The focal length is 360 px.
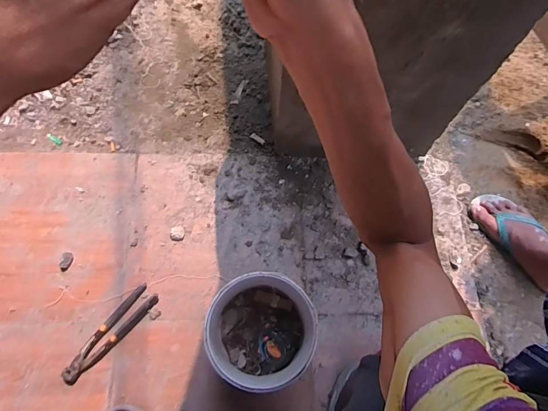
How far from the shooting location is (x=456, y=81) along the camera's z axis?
67.5 cm

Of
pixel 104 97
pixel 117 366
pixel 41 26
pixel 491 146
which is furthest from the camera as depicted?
pixel 491 146

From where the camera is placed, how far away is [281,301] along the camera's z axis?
0.74 m

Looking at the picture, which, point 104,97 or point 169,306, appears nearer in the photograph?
point 169,306

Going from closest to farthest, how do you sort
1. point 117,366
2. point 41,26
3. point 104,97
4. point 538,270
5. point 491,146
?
point 41,26, point 117,366, point 538,270, point 104,97, point 491,146

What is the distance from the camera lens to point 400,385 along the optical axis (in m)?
0.28

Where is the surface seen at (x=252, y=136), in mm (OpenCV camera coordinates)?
(-54, -174, 920)

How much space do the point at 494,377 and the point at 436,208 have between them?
27.35 inches

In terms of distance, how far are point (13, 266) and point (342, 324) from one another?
0.73 meters

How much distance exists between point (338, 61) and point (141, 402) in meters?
0.74

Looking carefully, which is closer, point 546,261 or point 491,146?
point 546,261

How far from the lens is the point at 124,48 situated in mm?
927

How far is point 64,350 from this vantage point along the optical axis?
0.74 m

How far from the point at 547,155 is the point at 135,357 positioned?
1122 mm

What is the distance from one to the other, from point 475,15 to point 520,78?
724 millimetres

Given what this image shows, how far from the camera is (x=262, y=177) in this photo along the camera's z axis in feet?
2.95

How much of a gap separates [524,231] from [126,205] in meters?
0.93

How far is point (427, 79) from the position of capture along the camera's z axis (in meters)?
0.66

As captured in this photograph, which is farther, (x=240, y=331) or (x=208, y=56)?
(x=208, y=56)

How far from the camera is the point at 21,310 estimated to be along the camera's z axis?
29.80 inches

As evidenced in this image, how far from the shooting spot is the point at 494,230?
0.88 metres

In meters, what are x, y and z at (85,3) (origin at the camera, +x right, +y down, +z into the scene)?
(-0.077, -0.083, 0.149)

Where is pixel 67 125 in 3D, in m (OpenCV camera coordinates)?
(-0.524, -0.203, 0.920)
